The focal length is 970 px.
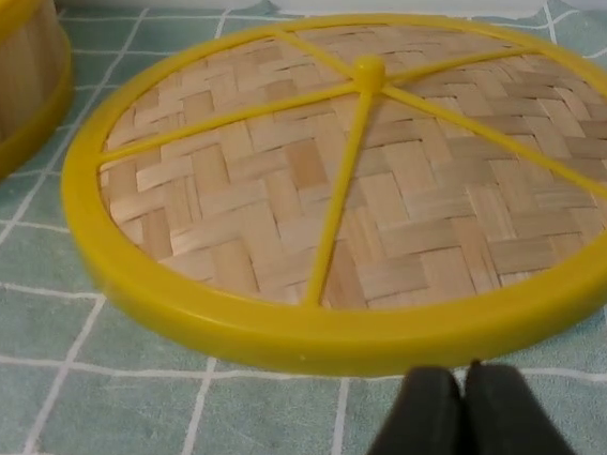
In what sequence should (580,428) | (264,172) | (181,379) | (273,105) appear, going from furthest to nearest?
(273,105) → (264,172) → (181,379) → (580,428)

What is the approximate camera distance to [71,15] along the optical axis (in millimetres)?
595

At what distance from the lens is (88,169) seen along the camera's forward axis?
0.395 metres

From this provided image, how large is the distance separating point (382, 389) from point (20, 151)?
0.218 metres

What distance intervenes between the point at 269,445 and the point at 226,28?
12.89 inches

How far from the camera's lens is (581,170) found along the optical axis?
14.31 inches

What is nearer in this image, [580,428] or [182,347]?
[580,428]

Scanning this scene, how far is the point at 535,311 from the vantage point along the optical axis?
30.8cm

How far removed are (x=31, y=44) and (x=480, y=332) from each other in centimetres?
25.5

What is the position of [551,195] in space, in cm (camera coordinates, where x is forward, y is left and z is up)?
(35.2, -9.2, 1.2)

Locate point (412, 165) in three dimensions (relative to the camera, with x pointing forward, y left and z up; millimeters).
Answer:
(370, -42, 24)

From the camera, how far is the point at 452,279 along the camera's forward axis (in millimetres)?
319

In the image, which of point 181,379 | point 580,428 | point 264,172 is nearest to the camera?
point 580,428

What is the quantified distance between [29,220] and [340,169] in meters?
0.131

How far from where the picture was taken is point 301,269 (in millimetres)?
329

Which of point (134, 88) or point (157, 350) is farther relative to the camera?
point (134, 88)

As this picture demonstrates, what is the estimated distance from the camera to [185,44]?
1.815ft

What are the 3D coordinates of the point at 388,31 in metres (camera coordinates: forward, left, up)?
(0.476, -0.041, 0.097)

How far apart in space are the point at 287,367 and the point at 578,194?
12.6 cm

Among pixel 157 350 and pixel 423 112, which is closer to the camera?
pixel 157 350

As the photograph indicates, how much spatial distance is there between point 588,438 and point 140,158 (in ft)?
0.683

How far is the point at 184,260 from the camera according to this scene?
1.119ft

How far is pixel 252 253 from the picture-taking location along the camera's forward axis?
33.9 centimetres
